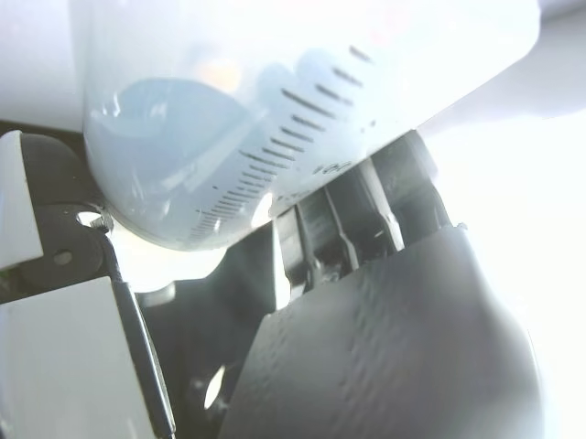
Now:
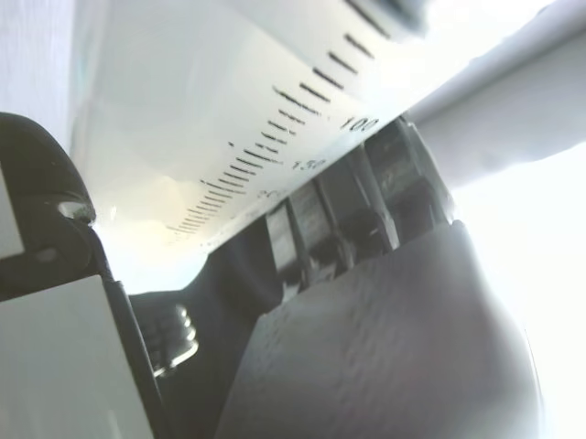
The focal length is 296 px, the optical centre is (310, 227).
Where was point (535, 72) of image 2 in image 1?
[571, 35]
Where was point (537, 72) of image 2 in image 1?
[573, 36]
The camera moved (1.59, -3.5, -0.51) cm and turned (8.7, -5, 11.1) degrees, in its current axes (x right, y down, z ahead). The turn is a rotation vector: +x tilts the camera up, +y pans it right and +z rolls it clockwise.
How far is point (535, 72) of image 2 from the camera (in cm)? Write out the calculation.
In image 1: (571, 35)
Lens distortion: too large to triangulate
Estimated depth ≈ 27.5 cm
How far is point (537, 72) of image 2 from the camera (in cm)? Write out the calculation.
In image 1: (573, 36)
Lens distortion: too large to triangulate
Estimated depth ≈ 27.5 cm
